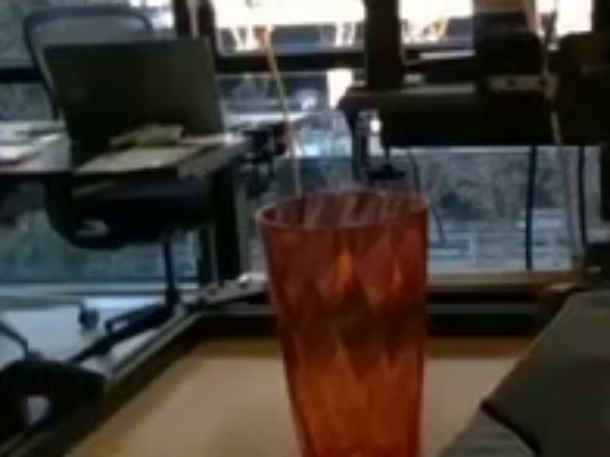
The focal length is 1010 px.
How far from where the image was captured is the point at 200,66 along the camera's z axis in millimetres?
2370

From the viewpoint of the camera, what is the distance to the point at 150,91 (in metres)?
2.39

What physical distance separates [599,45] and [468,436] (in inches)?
21.17

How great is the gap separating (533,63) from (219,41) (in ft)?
9.50

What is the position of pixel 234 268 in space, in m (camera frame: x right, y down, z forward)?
(-0.151, 0.092, 2.491)

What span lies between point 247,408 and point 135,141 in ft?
5.65

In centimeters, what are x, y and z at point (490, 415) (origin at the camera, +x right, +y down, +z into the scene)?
(1.3, 1.4, 7.3)

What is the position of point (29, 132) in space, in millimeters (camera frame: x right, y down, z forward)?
(-644, -239, 2631)

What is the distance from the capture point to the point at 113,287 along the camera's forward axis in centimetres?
357.3

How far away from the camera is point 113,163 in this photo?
7.238 feet

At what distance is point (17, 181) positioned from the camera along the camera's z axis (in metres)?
2.20

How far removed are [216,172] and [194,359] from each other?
140.7 cm

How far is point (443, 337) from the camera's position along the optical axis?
78.2 centimetres

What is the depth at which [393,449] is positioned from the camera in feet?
1.80

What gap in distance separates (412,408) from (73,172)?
1683mm

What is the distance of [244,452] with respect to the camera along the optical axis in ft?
2.07

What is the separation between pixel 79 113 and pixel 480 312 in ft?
5.84

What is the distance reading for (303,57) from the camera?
3.34 m
